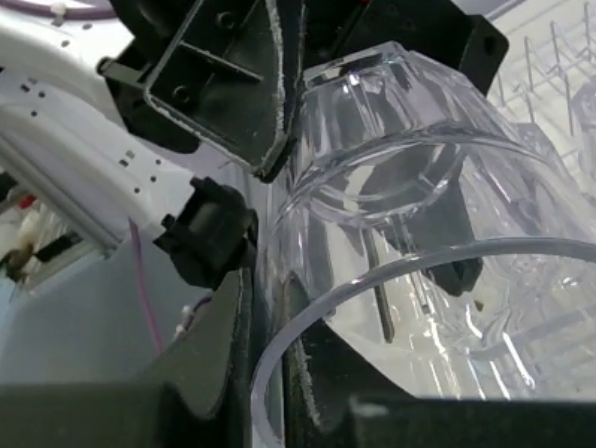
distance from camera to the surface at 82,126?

49.8 cm

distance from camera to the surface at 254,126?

18.0 cm

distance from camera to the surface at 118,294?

81.6 cm

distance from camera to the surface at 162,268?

79.7 cm

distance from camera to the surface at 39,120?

48.4 cm

